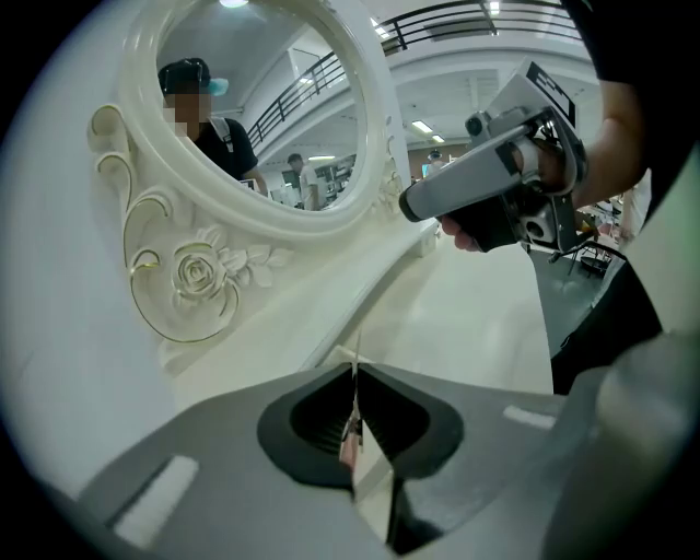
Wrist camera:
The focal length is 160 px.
Which sits further from the lens, pixel (272,298) or pixel (325,244)? pixel (325,244)
How much further from the lens than pixel (280,334) is pixel (424,228)? Round it. 20 cm
From this vantage point, how far off is pixel (373,211)? Round it. 41 cm
Next: pixel (248,220) or pixel (393,221), which is closer to the camera? pixel (248,220)
how far pixel (424,228) from pixel (272,298)
Round it. 38 cm
what's the real distance pixel (373,211) to pixel (325,244)
Round it. 19 cm
